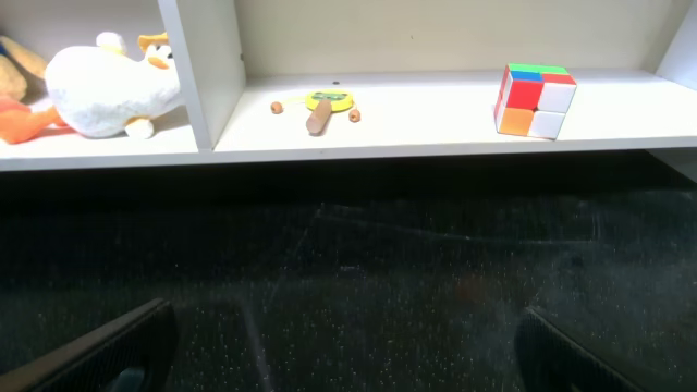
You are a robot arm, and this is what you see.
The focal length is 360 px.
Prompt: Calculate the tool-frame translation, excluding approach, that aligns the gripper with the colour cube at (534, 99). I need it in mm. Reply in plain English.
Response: Correction is 148 millimeters to the right and 8 millimeters up.

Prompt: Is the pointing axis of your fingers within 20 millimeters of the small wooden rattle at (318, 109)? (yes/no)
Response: no

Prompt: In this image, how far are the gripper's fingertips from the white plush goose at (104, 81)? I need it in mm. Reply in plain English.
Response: My estimate: 298 millimeters.

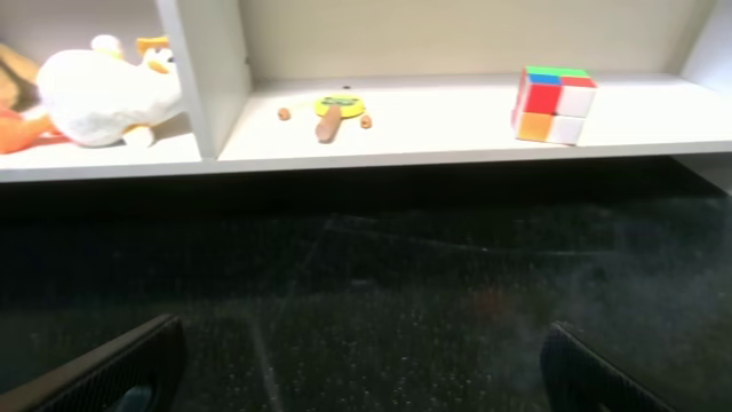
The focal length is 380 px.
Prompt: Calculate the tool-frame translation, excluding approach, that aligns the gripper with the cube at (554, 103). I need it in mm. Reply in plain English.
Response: Correction is 143 millimeters to the right and 9 millimeters up.

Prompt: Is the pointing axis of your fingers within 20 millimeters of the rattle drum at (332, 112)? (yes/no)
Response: no

